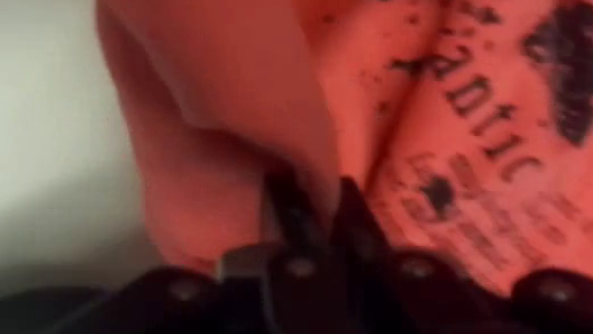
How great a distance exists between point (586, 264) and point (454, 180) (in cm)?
7.6

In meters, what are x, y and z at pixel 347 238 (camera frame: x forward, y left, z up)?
(0.146, -0.008, -0.012)

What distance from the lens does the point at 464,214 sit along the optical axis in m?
0.246

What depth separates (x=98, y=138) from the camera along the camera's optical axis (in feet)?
0.828

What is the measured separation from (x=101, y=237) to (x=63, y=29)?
0.234 feet

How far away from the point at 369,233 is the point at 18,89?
0.446ft

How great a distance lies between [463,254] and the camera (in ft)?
0.843

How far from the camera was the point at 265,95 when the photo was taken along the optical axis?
6.14 inches

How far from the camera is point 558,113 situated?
0.777 feet

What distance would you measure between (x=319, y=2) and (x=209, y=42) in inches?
3.05

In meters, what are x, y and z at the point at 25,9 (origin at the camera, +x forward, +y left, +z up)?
(0.229, 0.077, 0.045)

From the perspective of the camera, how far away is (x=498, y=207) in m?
0.247

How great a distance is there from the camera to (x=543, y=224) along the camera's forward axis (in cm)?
27.0

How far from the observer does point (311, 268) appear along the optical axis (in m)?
0.130

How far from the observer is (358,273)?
0.141 meters

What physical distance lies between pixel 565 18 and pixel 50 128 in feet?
0.480

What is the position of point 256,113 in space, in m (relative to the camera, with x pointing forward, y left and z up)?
(0.157, 0.008, 0.010)

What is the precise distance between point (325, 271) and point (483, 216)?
0.416ft
